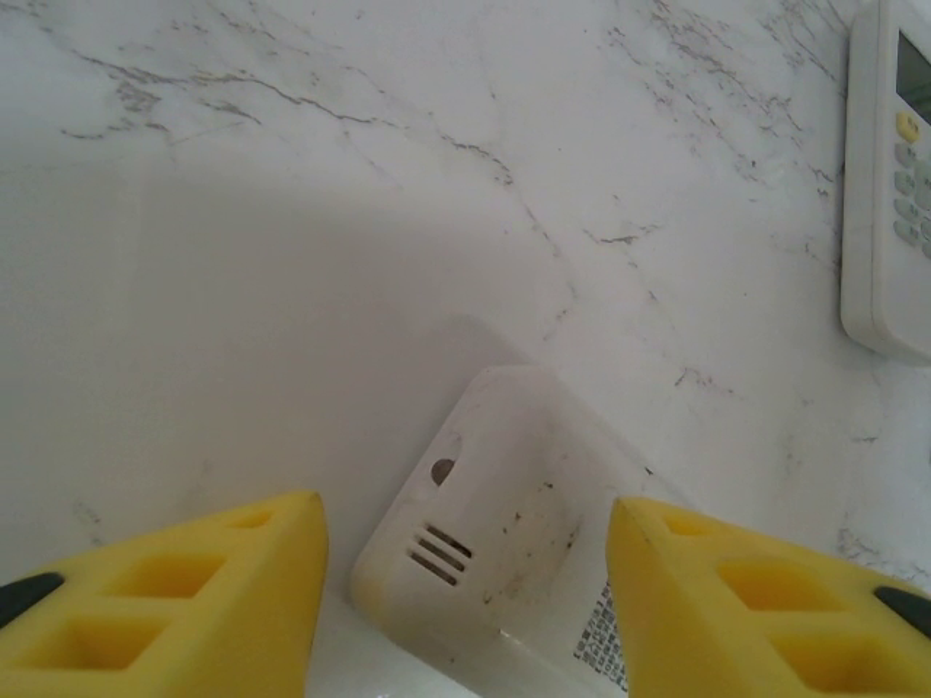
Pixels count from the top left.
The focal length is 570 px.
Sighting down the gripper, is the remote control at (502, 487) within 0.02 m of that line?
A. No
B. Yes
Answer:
B
